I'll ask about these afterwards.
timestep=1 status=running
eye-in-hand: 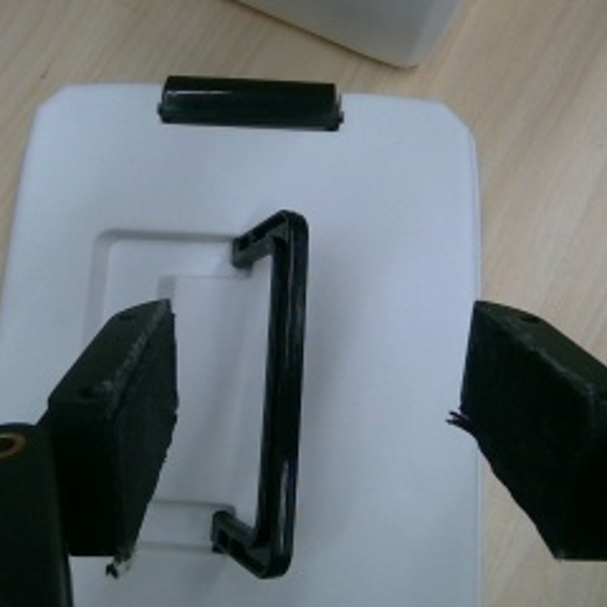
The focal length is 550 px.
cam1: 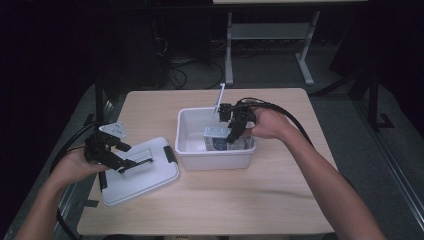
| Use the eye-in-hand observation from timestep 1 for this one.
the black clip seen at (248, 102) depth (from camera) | 208 millimeters |
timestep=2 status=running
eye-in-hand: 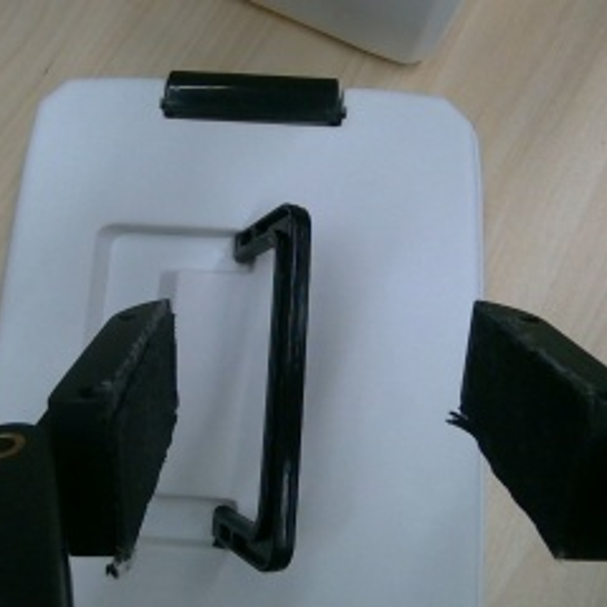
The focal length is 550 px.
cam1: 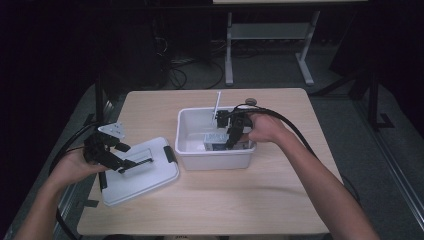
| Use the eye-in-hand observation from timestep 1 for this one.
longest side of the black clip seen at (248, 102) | 68 millimeters |
